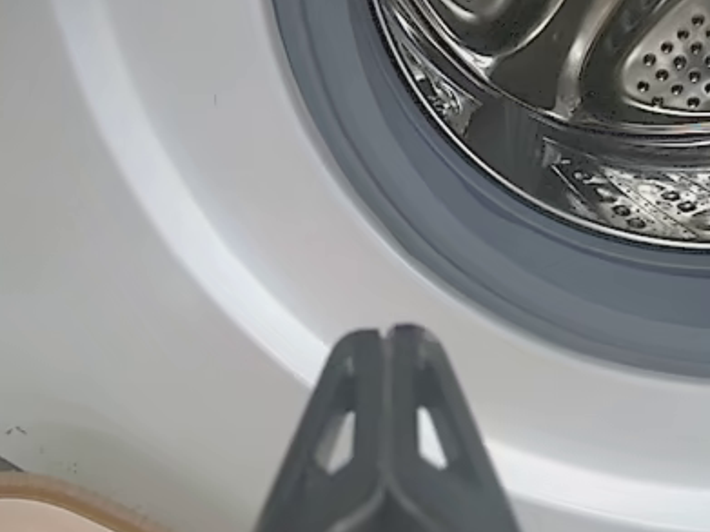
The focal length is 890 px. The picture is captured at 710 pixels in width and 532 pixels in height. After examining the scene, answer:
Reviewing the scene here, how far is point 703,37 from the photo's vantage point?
68.5cm

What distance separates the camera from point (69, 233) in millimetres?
409

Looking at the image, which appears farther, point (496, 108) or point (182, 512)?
point (496, 108)

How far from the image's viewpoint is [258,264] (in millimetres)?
415

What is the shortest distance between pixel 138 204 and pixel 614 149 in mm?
460

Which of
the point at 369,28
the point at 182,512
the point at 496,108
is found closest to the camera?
the point at 369,28

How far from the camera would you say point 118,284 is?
1.374ft

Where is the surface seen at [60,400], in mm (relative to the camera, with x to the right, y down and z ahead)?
(-156, 72, 483)

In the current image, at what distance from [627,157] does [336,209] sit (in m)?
0.411

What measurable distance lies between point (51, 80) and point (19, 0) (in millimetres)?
32

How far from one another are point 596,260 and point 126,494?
0.298 m

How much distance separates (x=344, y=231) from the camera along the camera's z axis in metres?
0.392

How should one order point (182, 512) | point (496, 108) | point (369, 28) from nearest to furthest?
point (369, 28) < point (182, 512) < point (496, 108)

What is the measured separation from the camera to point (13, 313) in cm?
45.3

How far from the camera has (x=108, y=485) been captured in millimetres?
521

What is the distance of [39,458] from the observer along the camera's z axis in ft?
1.718

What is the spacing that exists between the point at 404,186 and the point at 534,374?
0.359 ft

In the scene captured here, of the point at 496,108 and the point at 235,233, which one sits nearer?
the point at 235,233

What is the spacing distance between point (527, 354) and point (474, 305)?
1.37 inches

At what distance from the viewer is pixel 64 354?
1.513 feet

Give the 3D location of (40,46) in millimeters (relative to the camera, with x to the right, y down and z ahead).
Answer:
(-121, -84, 355)

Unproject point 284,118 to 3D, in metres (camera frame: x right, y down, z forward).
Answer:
(-0.029, -0.059, 0.369)

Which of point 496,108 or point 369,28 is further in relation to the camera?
point 496,108
